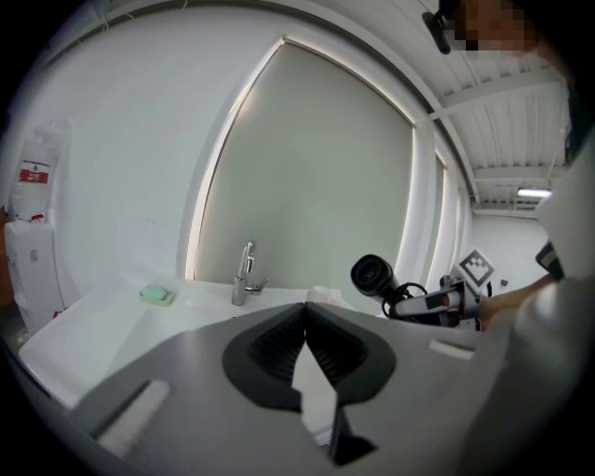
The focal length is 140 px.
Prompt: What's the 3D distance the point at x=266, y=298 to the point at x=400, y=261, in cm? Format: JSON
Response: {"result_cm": 120.7}

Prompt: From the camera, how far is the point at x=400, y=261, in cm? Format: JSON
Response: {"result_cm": 110.8}

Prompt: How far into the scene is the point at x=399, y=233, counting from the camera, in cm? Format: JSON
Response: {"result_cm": 108.0}

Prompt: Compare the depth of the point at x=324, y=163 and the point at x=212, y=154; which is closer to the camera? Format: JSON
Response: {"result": "point at x=212, y=154"}

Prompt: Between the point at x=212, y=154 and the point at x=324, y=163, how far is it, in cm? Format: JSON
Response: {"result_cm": 58.1}

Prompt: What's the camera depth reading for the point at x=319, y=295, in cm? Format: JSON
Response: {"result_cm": 56.7}

